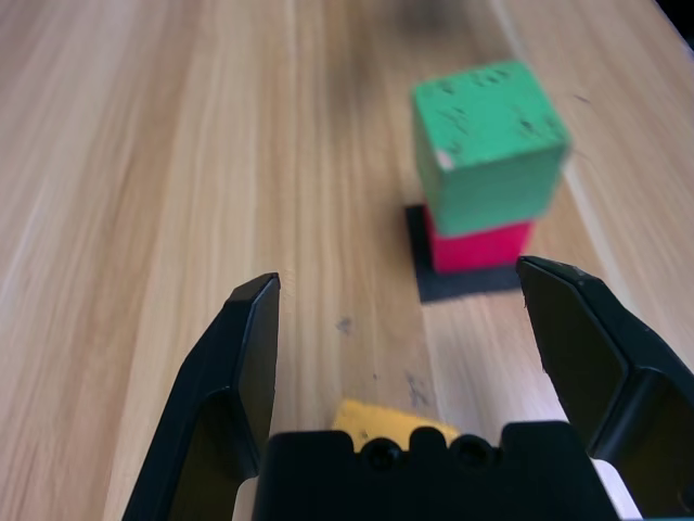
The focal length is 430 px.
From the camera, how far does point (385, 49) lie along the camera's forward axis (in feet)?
0.943

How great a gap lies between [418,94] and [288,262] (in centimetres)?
10.4

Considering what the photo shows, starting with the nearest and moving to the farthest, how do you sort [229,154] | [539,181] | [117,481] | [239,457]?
[239,457] < [539,181] < [117,481] < [229,154]

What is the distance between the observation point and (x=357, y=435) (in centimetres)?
13.3

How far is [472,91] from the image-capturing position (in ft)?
0.471

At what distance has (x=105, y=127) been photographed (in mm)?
294

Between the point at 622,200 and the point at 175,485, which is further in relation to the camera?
the point at 622,200

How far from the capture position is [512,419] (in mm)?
164

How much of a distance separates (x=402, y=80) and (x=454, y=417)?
0.666 feet

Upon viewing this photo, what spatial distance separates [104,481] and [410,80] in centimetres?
26.5

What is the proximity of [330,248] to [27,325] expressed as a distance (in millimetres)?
164

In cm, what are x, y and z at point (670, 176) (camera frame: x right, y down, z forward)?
(15.5, -4.2, 20.4)

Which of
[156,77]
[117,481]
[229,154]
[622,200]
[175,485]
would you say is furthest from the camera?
[156,77]

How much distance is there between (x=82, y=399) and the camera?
195 millimetres

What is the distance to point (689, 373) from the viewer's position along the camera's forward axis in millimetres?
72

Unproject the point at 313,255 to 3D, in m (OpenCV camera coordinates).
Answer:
(-0.017, -0.004, 0.215)

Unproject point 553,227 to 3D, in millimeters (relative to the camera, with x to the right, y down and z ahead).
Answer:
(97, -17, 201)

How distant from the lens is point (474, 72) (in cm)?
14.8

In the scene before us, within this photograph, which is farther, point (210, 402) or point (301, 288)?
point (301, 288)

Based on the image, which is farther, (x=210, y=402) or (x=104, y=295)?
(x=104, y=295)

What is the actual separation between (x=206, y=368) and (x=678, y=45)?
309mm

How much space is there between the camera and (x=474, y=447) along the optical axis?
2.43 inches
